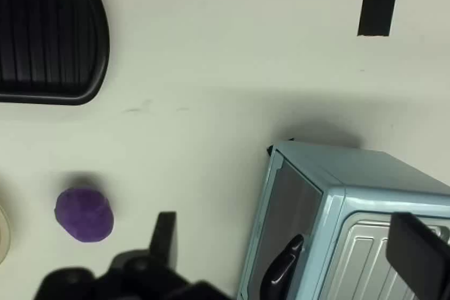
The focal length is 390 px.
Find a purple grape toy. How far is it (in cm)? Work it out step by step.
Position in the image: (84, 215)
Edge pixels: (55, 214), (113, 214)
Apparent size = 113 − 55 = 58 px
Actual size ≈ 7.5 cm
Depth = focal length × actual size / apparent size = 390 × 7.5 / 58 = 50.4 cm
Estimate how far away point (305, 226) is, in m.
0.451
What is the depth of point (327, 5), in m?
0.531
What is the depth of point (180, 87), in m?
0.537
